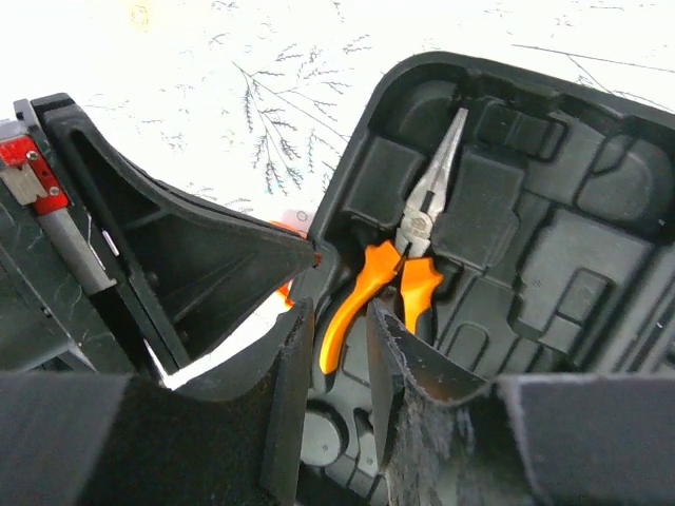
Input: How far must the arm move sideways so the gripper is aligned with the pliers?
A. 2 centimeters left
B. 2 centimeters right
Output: B.
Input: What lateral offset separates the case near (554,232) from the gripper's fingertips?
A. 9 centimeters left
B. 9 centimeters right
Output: B.
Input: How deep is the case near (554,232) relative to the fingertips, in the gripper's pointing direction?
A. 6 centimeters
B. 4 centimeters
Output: B.
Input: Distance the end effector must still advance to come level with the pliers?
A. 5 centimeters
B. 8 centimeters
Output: A.
